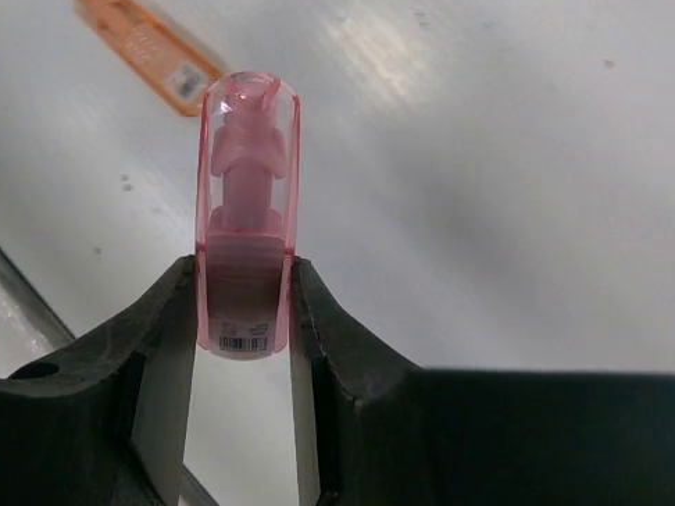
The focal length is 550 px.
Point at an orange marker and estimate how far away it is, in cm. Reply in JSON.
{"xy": [161, 59], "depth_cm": 25.0}
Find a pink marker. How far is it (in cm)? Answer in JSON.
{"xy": [247, 170], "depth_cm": 12.2}
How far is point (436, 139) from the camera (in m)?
0.24
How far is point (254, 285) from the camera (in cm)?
13.7
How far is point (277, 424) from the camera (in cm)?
27.7
